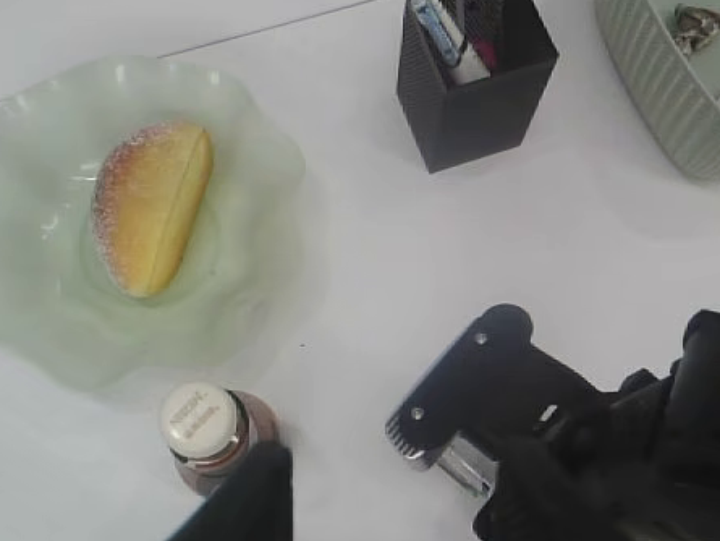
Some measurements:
[request] Real-world size check: the plate at (38,290) or the bread, which is smaller?
[reply] the bread
[request] Looking through the camera, how would the bread at (152,183) have to move, left/right, up/down and forward/back, to end up at the plate at (38,290)? Answer in centimetres. Round it.
[reply] 8 cm left, 7 cm down, 2 cm forward
[request] Direction check: does moving the plate at (38,290) to the pen holder at (461,123) mean going left or right in the image?
[reply] right
